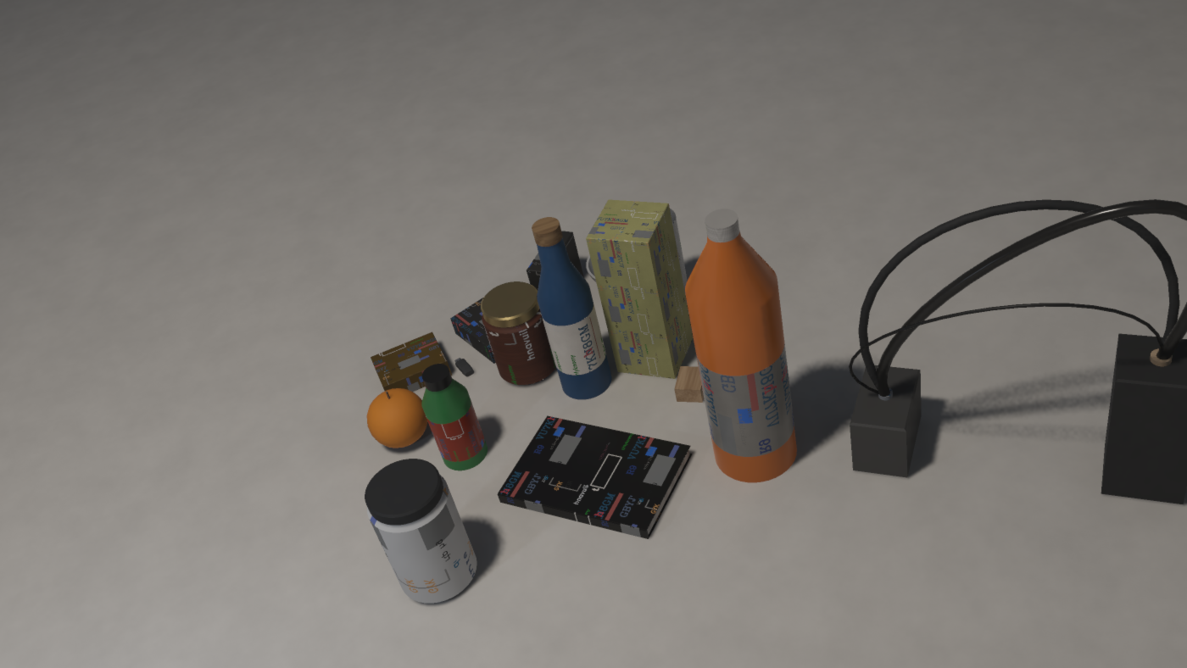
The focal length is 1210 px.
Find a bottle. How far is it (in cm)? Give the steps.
Location: (452, 420)
Edges: (429, 425), (473, 408)
Apparent span = √((473 - 429)² + (425 - 408)²) = 47 px
Actual span ≈ 5.1 cm
Depth = focal length × actual span / apparent span = 1210 × 5.1 / 47 = 131.3 cm
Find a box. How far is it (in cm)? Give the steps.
Location: (408, 363)
Edges: (380, 379), (443, 353)
Apparent span = √((443 - 380)² + (379 - 353)²) = 68 px
Actual span ≈ 8.2 cm
Depth = focal length × actual span / apparent span = 1210 × 8.2 / 68 = 145.9 cm
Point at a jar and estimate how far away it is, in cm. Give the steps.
Location: (517, 333)
Edges: (504, 283), (529, 384)
Apparent span = √((529 - 504)² + (384 - 283)²) = 104 px
Actual span ≈ 12.4 cm
Depth = focal length × actual span / apparent span = 1210 × 12.4 / 104 = 144.3 cm
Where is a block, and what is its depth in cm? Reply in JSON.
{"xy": [688, 385], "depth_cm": 136.9}
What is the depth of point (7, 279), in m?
1.85
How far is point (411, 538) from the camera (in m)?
1.16
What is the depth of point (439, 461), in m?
1.38
